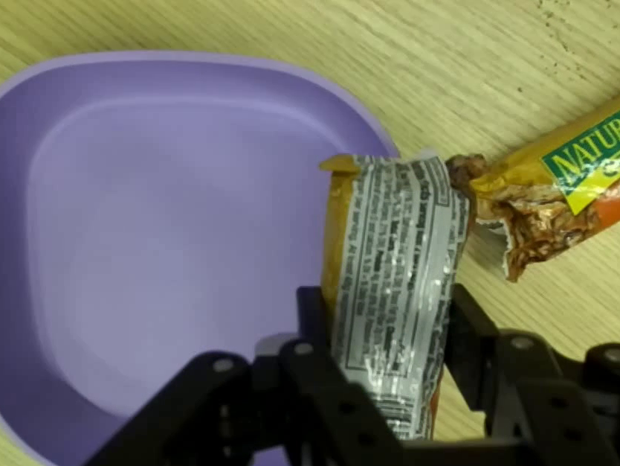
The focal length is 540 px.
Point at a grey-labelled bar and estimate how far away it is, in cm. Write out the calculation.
Position in the image: (396, 246)
Edge pixels: (323, 297), (450, 296)
Apparent span = √((450 - 323)² + (297 - 296)²) = 127 px
Physical span ≈ 3.6 cm
Distance = focal length · physical span / apparent span = 540 · 3.6 / 127 = 15.3 cm
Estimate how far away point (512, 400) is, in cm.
10.4
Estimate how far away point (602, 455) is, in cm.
8.1
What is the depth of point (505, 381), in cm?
11.2
